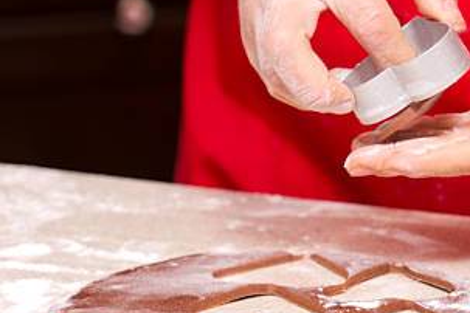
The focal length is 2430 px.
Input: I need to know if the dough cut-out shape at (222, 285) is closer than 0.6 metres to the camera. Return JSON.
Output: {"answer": false}
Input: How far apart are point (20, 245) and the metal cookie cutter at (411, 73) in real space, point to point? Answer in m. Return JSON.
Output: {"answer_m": 0.26}
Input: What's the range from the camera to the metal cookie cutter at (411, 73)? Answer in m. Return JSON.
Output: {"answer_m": 1.29}
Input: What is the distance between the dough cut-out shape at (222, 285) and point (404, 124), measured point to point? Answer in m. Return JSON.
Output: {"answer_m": 0.14}
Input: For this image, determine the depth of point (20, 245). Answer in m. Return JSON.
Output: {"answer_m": 1.41}
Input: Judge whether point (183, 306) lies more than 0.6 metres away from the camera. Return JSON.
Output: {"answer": true}
